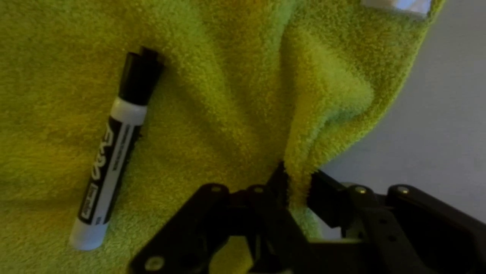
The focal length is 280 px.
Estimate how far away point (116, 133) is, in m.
0.153
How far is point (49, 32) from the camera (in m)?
0.148
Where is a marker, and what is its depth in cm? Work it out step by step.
Pixel: (108, 164)
Opposite edges: (100, 145), (130, 154)
Size in the image = sqrt((130 - 100)^2 + (154 - 145)^2) = 31 px
True size ≈ 1.7 cm
Depth = focal length * true size / size in the image = 280 * 1.7 / 31 = 15.4 cm
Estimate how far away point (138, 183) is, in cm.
17.1
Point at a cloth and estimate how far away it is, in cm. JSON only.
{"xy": [213, 125], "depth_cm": 15.8}
